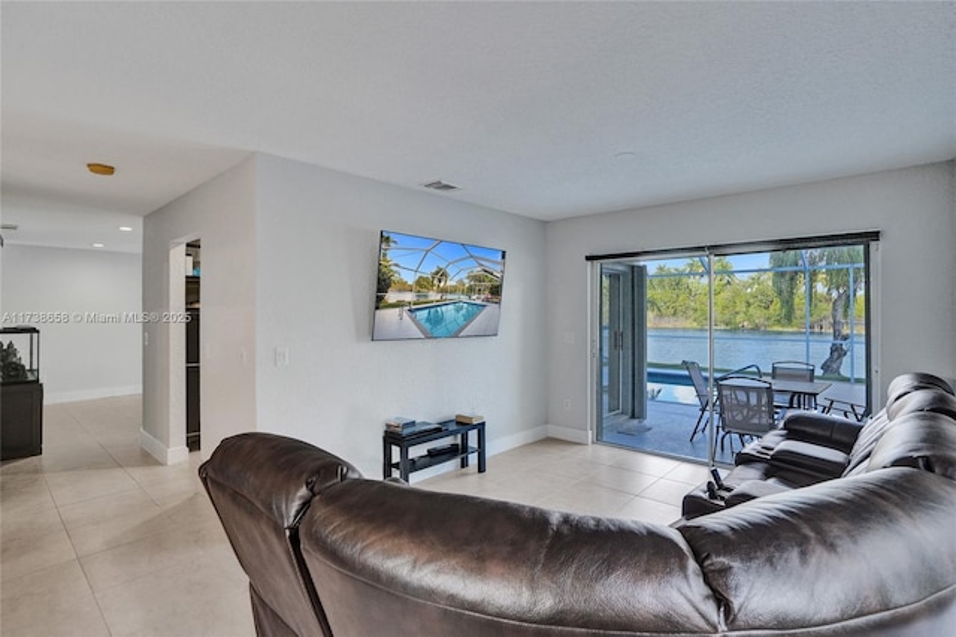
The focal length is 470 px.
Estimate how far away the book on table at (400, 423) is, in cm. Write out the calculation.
Edge pixels: (386, 421), (414, 427)
True size ≈ 22.7 cm
Size in the image = sqrt((414 - 386)^2 + (427 - 421)^2) = 29 px
Depth = focal length * true size / size in the image = 470 * 22.7 / 29 = 367.9 cm
